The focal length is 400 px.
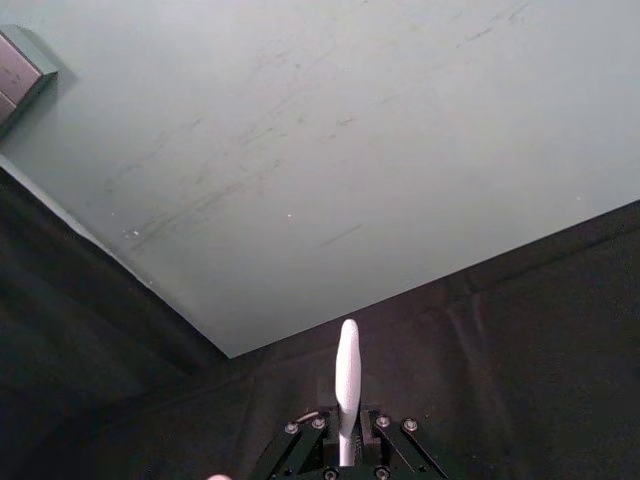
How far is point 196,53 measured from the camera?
628 millimetres

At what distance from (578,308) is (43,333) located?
3.095 feet

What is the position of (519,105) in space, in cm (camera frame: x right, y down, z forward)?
(31.2, -21.1, 60.9)

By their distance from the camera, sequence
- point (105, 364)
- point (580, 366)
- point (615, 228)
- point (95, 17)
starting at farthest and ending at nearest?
1. point (105, 364)
2. point (95, 17)
3. point (615, 228)
4. point (580, 366)

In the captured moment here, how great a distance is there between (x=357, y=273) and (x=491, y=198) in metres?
0.303

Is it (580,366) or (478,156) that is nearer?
(580,366)

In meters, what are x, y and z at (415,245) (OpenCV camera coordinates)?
(0.191, 0.009, 0.782)

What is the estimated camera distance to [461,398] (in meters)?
0.316

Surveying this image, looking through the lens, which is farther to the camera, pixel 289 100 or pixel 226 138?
pixel 226 138

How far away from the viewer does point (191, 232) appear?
839mm

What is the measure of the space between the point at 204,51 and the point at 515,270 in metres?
0.556

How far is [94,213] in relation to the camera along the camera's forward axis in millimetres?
850

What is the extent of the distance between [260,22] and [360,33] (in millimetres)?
152

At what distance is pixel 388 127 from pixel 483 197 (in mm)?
216

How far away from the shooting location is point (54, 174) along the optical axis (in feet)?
2.640

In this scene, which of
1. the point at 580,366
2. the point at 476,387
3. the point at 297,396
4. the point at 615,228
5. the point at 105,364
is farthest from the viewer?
the point at 105,364

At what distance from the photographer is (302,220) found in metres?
0.782

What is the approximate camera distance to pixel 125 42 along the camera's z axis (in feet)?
2.075

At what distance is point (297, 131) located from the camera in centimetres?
68.0

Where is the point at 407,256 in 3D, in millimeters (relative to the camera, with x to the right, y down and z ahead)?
(178, 32, 799)

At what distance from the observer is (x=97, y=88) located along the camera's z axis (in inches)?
26.93

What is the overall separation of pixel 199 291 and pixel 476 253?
0.625 meters

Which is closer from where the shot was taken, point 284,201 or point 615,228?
point 615,228
